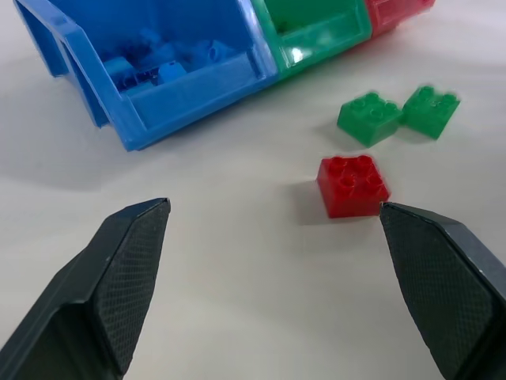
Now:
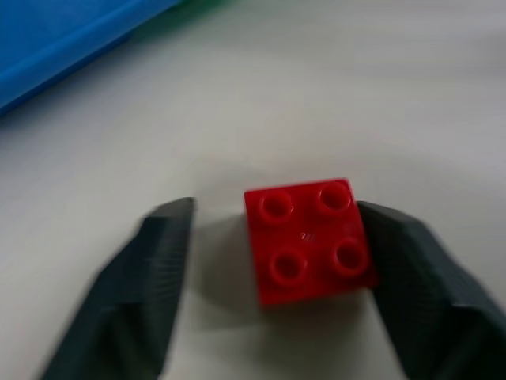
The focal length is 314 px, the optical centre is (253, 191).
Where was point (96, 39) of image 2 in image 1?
[244, 91]
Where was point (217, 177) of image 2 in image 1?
[307, 163]
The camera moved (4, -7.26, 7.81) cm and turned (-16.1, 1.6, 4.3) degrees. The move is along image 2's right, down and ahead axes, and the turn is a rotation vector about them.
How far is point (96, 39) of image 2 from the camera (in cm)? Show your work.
Same point in image 1: (244, 91)
Lens distortion: small
Without the rotation = (244, 91) rotated by (16.1, -1.6, -4.3) degrees = (221, -18)
Disparity in x = 221 - 96 = 125 px
Pixels from centre = 221 - 253 = -32 px
Depth = (focal length * move right - pixels from centre * move ahead) / disparity = (314 * 4 - (-32) * 7.81) / 125 = (1256 - (-249.92)) / 125 = 1505.92 / 125 = 12.0 cm
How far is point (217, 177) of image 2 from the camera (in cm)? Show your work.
Same point in image 1: (307, 163)
Lens distortion: small
Without the rotation = (307, 163) rotated by (16.1, -1.6, -4.3) degrees = (296, 66)
Disparity in y = 66 - 177 = -111 px
Pixels from centre = 66 - 191 = -125 px
Depth = (focal length * move down - pixels from centre * move ahead) / disparity = (314 * (-7.26) - (-125) * 7.81) / (-111) = (-2279.64 - (-976.25)) / (-111) = -1303.39 / (-111) = 11.7 cm
